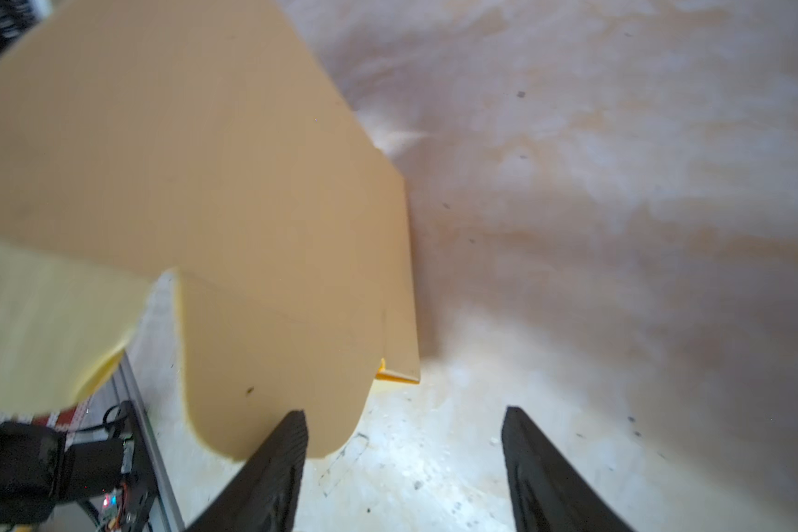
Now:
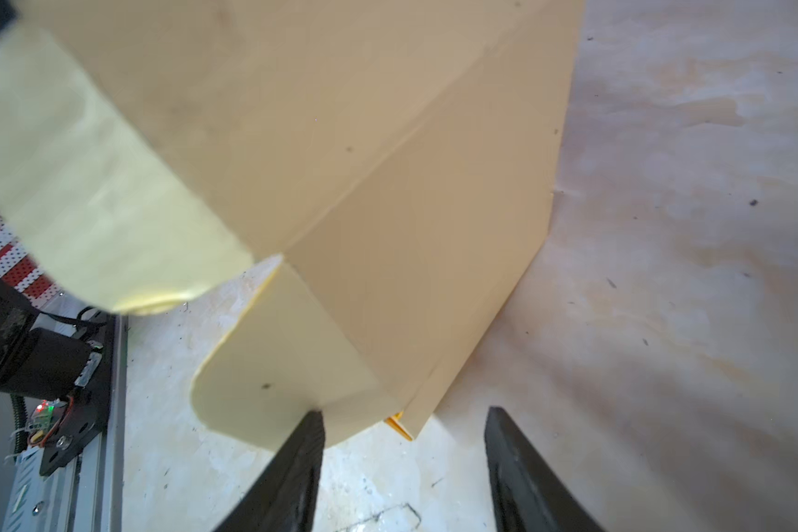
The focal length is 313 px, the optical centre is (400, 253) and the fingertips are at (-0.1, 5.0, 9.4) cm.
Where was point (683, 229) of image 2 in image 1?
[482, 138]
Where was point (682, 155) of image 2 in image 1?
[474, 73]
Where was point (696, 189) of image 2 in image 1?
[485, 99]
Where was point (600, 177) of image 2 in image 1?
[430, 115]
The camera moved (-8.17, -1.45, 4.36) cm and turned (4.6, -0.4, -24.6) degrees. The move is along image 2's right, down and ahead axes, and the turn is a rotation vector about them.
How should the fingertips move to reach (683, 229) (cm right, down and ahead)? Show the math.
Match in image 1: (482, 138)
Lens distortion: small
Without the rotation = (482, 138) rotated by (-4.6, 0.4, 24.6) degrees = (517, 208)
Parallax in x = 517 - 683 = -166 px
Pixels from centre = 517 - 400 = 117 px
Depth = (focal length * move right - pixels from centre * move ahead) / parallax = (313 * (-8.17) - 117 * 4.36) / (-166) = (-2557.21 - 510.12) / (-166) = -3067.33 / (-166) = 18.5 cm
Right of the camera = (x - centre x) * depth / focal length = (683 - 400) * 18.5 / 313 = 16.7 cm
Down from the camera = (y - centre y) * depth / focal length = (229 - 253) * 18.5 / 313 = -1.4 cm
Offset = (right, down, depth) - fingertips = (16.7, -1.4, 18.5) - (-0.1, 5.0, 9.4) = (16.8, -6.4, 9.1) cm
Would closing now pinch that exact spot? no
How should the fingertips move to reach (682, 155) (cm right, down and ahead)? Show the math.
Match in image 1: (474, 73)
Lens distortion: small
Without the rotation = (474, 73) rotated by (-4.6, 0.4, 24.6) degrees = (534, 149)
Parallax in x = 534 - 682 = -148 px
Pixels from centre = 534 - 400 = 134 px
Depth = (focal length * move right - pixels from centre * move ahead) / parallax = (313 * (-8.17) - 134 * 4.36) / (-148) = (-2557.21 - 584.24) / (-148) = -3141.45 / (-148) = 21.2 cm
Right of the camera ~ 19.2 cm
Down from the camera ~ -6.2 cm
Offset = (right, down, depth) - fingertips = (19.2, -6.2, 21.2) - (-0.1, 5.0, 9.4) = (19.3, -11.2, 11.8) cm
Would closing now pinch that exact spot? no
